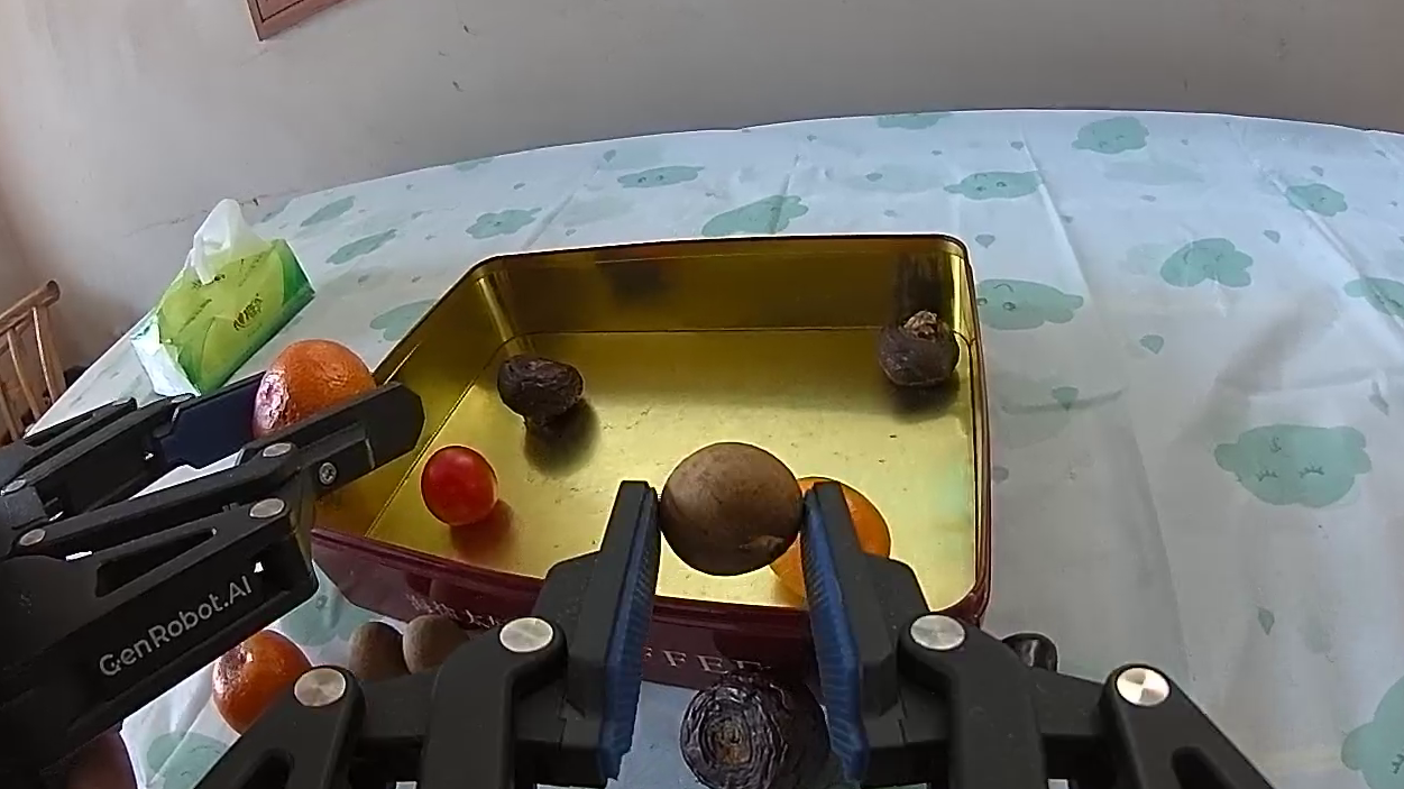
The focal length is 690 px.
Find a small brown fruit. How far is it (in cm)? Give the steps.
Pixel: (730, 510)
Endpoints: (660, 508), (800, 508)
Size in pixels = 800 − 660 = 140 px
True size ≈ 2.4 cm
Distance = focal length × true size ÷ size in pixels = 690 × 2.4 ÷ 140 = 11.8 cm
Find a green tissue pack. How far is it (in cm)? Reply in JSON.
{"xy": [237, 292], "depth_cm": 40.3}
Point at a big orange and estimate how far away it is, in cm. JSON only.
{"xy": [305, 378], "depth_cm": 15.6}
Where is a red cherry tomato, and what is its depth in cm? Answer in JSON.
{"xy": [455, 479], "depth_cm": 24.4}
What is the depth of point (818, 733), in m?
0.144
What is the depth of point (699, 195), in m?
0.475
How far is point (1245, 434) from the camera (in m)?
0.211
